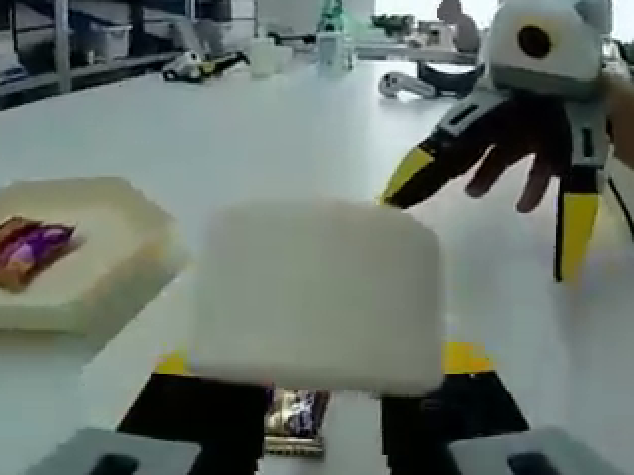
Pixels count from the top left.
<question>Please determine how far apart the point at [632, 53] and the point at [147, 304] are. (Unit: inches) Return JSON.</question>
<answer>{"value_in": 173.0}</answer>
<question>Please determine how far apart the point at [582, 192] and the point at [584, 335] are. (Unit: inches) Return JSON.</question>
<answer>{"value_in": 3.3}</answer>
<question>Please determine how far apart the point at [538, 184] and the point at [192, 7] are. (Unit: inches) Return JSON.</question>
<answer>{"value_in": 141.5}</answer>
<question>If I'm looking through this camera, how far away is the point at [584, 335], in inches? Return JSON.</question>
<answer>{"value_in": 8.2}</answer>
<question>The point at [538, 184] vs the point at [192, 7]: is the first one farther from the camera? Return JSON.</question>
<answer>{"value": false}</answer>
